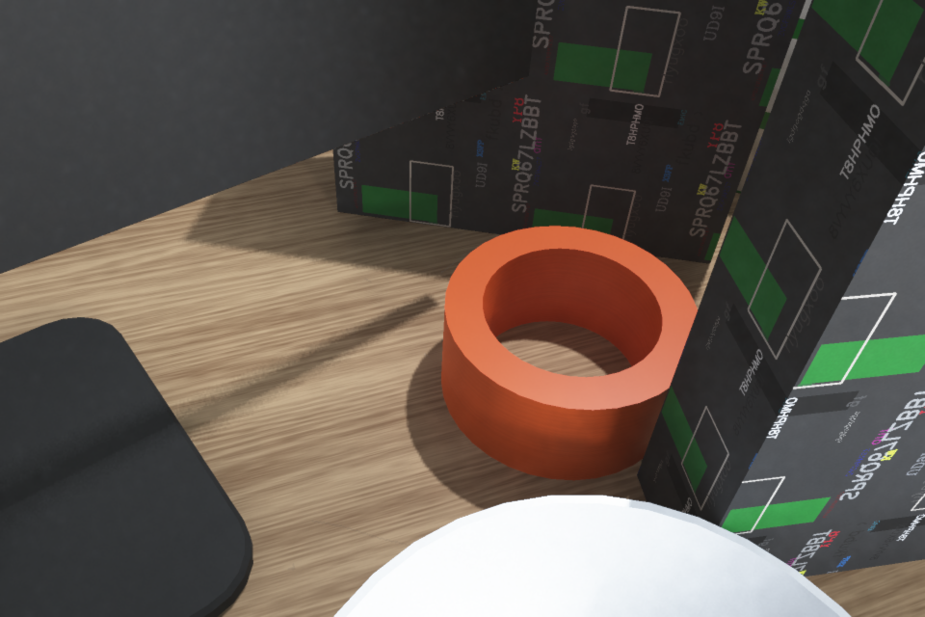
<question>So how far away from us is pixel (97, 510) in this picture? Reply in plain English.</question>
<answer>The estimated depth of pixel (97, 510) from the camera is 30.3 centimeters.</answer>
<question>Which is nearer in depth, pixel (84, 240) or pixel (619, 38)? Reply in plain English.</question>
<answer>Of pixel (84, 240) and pixel (619, 38), the shallower in depth is pixel (84, 240).</answer>
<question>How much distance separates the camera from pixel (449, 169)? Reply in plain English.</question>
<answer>Relative to the camera, pixel (449, 169) sits at a depth of 41.8 centimeters.</answer>
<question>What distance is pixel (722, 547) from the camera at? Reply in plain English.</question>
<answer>The scene depth at pixel (722, 547) is 26.2 centimeters.</answer>
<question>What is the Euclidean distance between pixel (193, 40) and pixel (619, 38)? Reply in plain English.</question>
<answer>The distance of pixel (193, 40) from pixel (619, 38) is about 19.3 centimeters.</answer>
